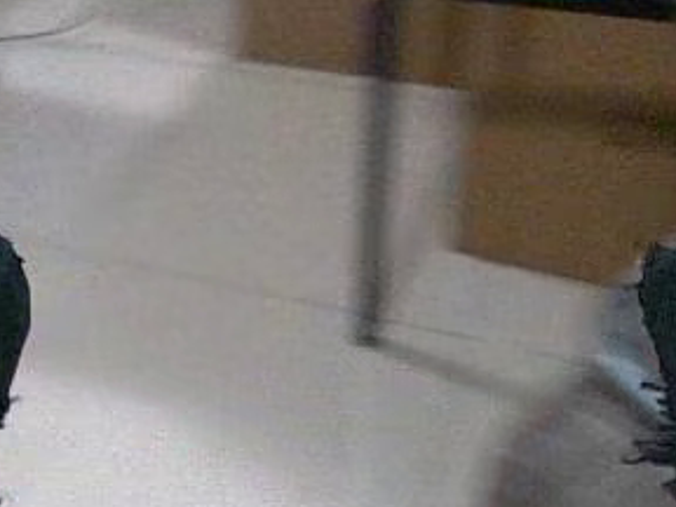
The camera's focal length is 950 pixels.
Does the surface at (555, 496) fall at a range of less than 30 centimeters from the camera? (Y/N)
N
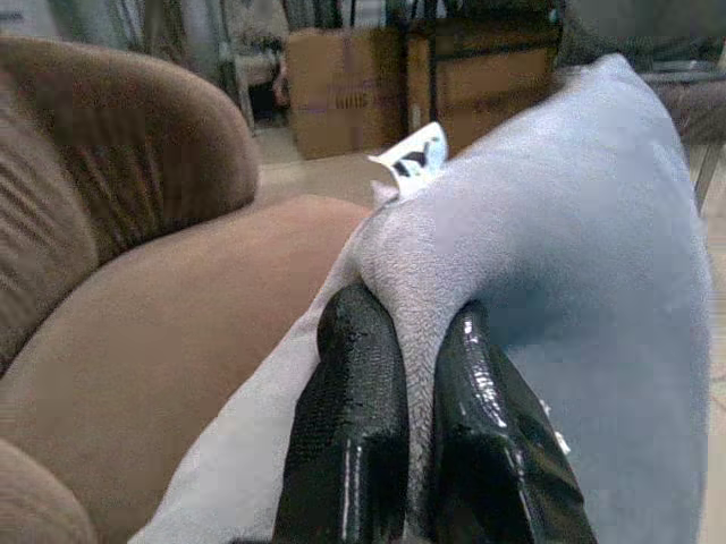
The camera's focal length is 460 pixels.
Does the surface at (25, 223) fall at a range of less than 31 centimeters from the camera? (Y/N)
N
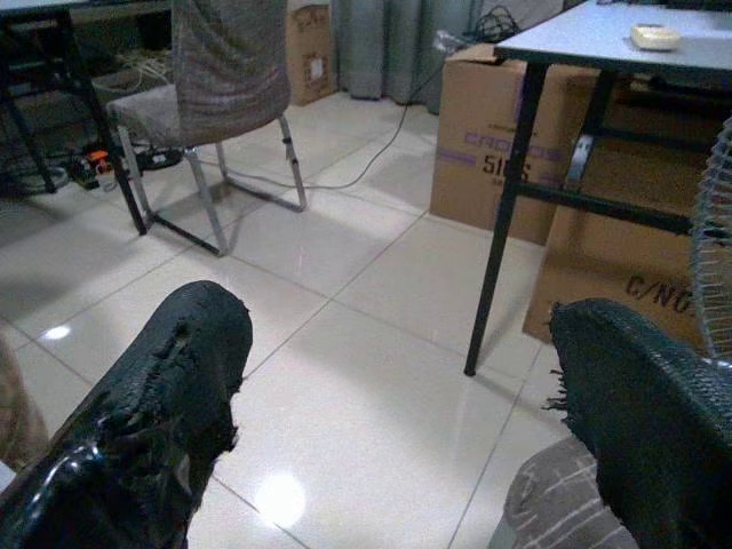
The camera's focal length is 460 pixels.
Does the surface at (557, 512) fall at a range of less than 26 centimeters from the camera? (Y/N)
N
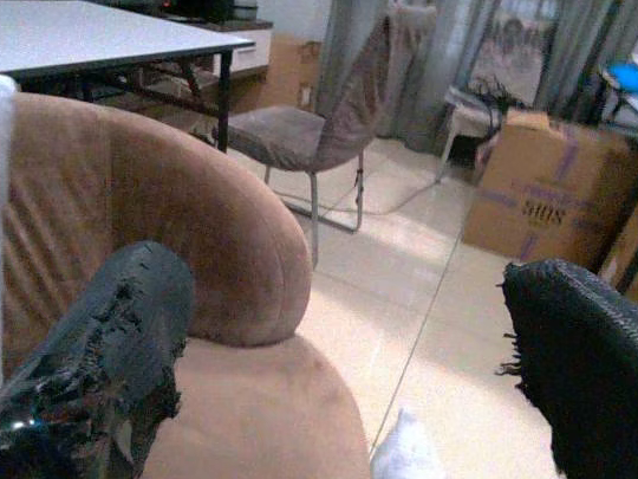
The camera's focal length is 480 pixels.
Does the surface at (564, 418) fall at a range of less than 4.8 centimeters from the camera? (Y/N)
N
